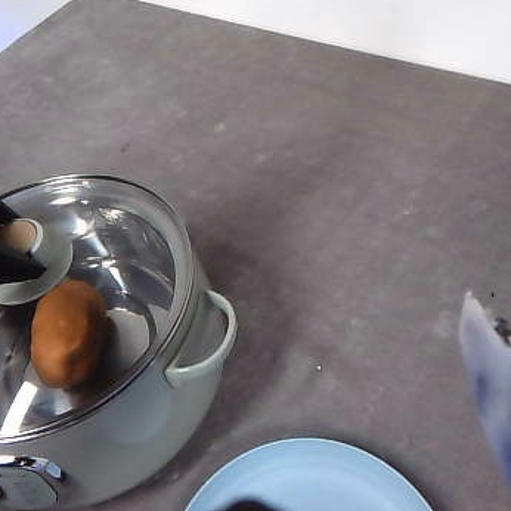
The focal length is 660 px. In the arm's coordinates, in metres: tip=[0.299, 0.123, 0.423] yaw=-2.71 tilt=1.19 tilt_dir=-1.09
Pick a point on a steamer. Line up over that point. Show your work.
Steamer: at (124, 431)
Where the gripper would land: below the picture
Error right in the picture ≈ -0.114 m
Error up in the picture ≈ 0.145 m
Picture right, in the arm's axes = (cos(yaw), sin(yaw)) = (cos(-2.71), sin(-2.71)) = (-0.908, -0.418)
Picture up, in the arm's axes = (-sin(yaw), cos(yaw)) = (0.418, -0.908)
Move = error right × picture right + error up × picture up = -0.114 × (-0.908, -0.418) + 0.145 × (0.418, -0.908) = (0.164, -0.084) m
New position = tip + move = (0.299, 0.123) + (0.164, -0.084) = (0.463, 0.039) m
Distance to move = √(0.164² + (-0.084)²) = 0.184 m
Lined up before moving (within 0.02 m)? 0.184 ≥ 0.02, so no
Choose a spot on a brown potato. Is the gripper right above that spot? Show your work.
Brown potato: at (67, 333)
Where the gripper would land: below the picture
Error right in the picture ≈ -0.164 m
Error up in the picture ≈ 0.220 m
Picture right, in the arm's axes = (cos(yaw), sin(yaw)) = (cos(-2.71), sin(-2.71)) = (-0.908, -0.418)
Picture up, in the arm's axes = (-sin(yaw), cos(yaw)) = (0.418, -0.908)
Move = error right × picture right + error up × picture up = -0.164 × (-0.908, -0.418) + 0.220 × (0.418, -0.908) = (0.241, -0.131) m
New position = tip + move = (0.299, 0.123) + (0.241, -0.131) = (0.540, -0.008) m
Distance to move = √(0.241² + (-0.131)²) = 0.274 m
Lined up (within 0.02 m)? 0.274 ≥ 0.02, so no
